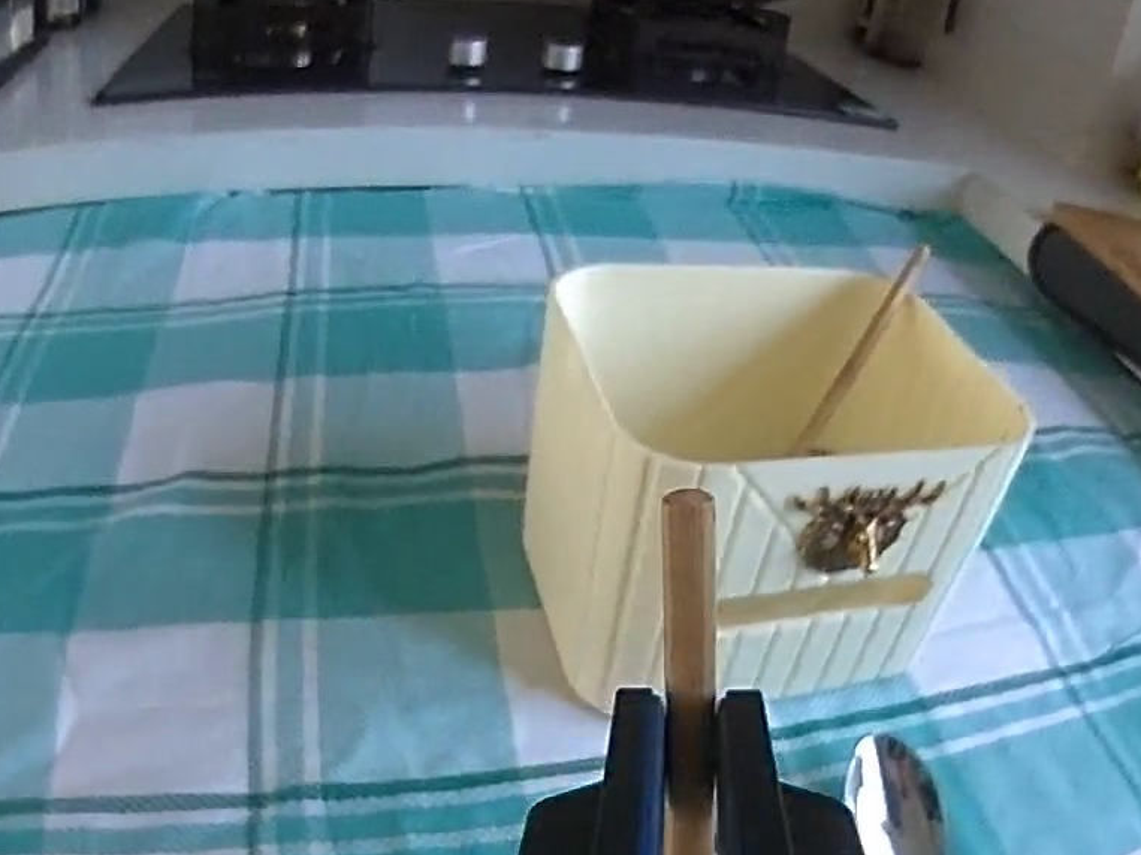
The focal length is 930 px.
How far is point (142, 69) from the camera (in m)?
0.672
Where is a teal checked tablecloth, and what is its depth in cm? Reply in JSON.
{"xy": [166, 541], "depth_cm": 36.0}
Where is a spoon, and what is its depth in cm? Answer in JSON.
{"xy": [895, 810], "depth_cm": 30.7}
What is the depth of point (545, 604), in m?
0.377
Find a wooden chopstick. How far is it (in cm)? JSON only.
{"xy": [685, 571], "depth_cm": 13.6}
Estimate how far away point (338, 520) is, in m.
0.392
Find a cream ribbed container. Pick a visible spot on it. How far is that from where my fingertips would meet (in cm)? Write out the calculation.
Where the fingertips would meet: at (679, 723), depth ≈ 13.1 cm
Cream ribbed container: at (630, 482), depth ≈ 27.6 cm
Ahead = object depth - fingertip depth = 27.6 - 13.1 = 14.5 cm
Right of the fingertips ≈ -1.5 cm
Down from the fingertips ≈ -3.5 cm
Distance = √(ahead² + right² + down²) = √(14.5² + (-1.5)² + (-3.5)²) = 15.0 cm
